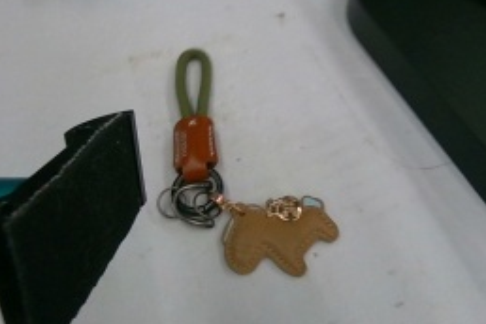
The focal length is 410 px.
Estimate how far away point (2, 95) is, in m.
0.250
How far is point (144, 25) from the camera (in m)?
0.305
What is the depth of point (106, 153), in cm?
7.7
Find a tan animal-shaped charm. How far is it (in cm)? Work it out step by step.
Position in the image: (274, 232)
Edge pixels: (225, 236), (336, 236)
Span in the image = 336 - 225 = 111 px
True span ~ 5.5 cm
Depth = focal length * true span / span in the image = 410 * 5.5 / 111 = 20.3 cm
